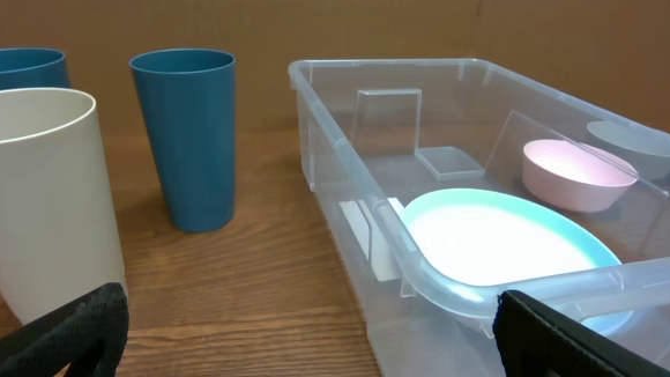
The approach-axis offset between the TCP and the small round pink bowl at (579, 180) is 245 mm.
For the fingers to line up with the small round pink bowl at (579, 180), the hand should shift 254 mm to the right.
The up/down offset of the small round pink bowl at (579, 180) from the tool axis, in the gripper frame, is 94 mm down.
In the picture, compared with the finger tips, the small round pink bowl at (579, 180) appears higher.
